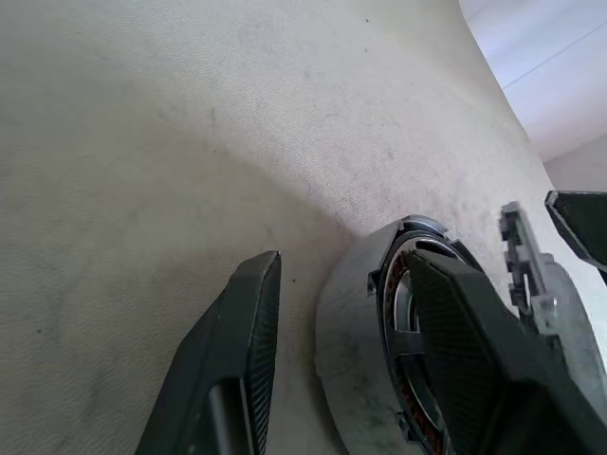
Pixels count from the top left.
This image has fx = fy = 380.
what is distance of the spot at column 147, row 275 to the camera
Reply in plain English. The depth of the spot at column 147, row 275 is 9.0 cm.
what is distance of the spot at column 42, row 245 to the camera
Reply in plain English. The depth of the spot at column 42, row 245 is 7.9 cm.
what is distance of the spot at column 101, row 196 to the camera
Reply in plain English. The depth of the spot at column 101, row 196 is 9.1 cm.
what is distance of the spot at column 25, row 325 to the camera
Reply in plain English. The depth of the spot at column 25, row 325 is 7.1 cm.
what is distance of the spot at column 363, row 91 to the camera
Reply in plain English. The depth of the spot at column 363, row 91 is 21.6 cm.
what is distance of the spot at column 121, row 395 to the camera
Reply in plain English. The depth of the spot at column 121, row 395 is 7.7 cm.
